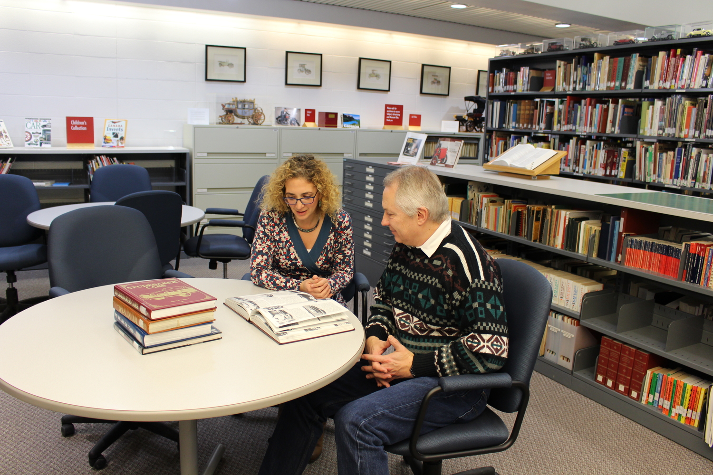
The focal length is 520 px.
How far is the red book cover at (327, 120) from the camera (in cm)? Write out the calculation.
Opposite edges: (317, 119), (337, 119)
Actual size ≈ 23.5 cm
Size in pixels = 337 − 317 = 20 px
Distance from the camera = focal length × actual size / size in pixels = 520 × 23.5 / 20 = 611.0 cm
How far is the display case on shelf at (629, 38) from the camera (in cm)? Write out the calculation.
Opposite edges: (607, 39), (644, 35)
Actual size ≈ 33.6 cm
Size in pixels = √((644 − 607)² + (39 − 35)²) = 37 px
Distance from the camera = focal length × actual size / size in pixels = 520 × 33.6 / 37 = 472.2 cm
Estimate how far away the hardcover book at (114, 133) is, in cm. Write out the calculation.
Opposite edges: (114, 119), (114, 147)
Actual size ≈ 29.1 cm
Size in pixels = 147 − 119 = 28 px
Distance from the camera = focal length × actual size / size in pixels = 520 × 29.1 / 28 = 540.4 cm
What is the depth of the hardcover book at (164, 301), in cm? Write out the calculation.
Opposite edges: (114, 287), (215, 305)
Actual size ≈ 30.1 cm
Size in pixels = √((215 − 114)² + (305 − 287)²) = 103 px
Distance from the camera = focal length × actual size / size in pixels = 520 × 30.1 / 103 = 152.0 cm
